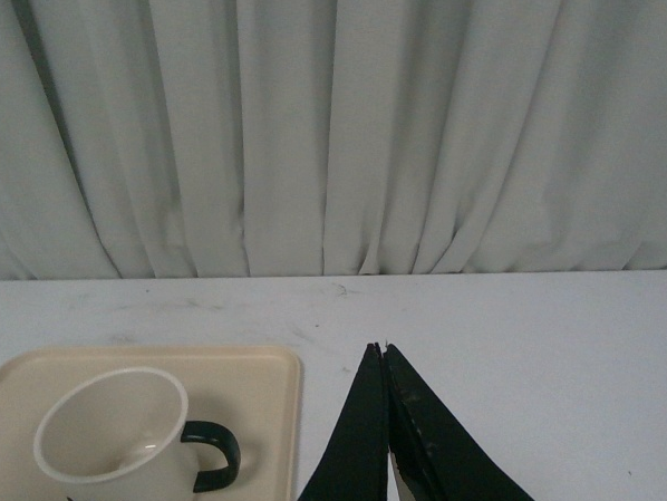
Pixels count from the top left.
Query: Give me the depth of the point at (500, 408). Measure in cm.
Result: about 42.0 centimetres
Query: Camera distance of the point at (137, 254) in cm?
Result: about 58.4 centimetres
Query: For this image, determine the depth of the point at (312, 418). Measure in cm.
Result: about 40.7 centimetres
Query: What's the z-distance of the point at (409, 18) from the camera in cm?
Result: about 41.7 centimetres
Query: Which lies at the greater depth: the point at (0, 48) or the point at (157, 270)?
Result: the point at (157, 270)
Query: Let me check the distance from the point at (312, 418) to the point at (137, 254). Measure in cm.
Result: about 33.4 centimetres
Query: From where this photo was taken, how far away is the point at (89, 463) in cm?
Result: about 32.3 centimetres
